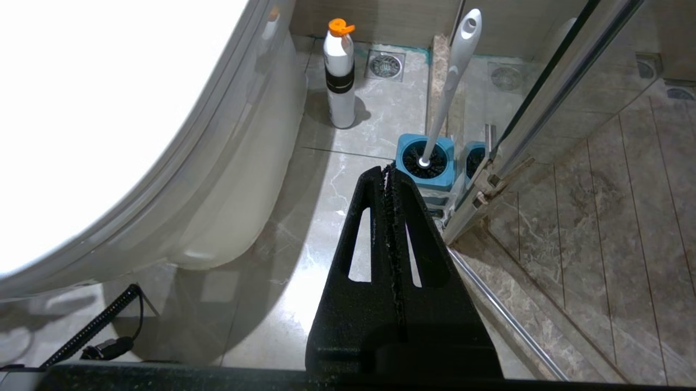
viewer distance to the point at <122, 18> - 38.0 centimetres
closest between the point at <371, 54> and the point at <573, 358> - the point at <573, 358>
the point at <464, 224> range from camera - 54.8 centimetres
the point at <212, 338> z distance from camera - 65.5 centimetres
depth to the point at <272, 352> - 64.2 centimetres
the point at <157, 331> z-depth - 66.1 centimetres
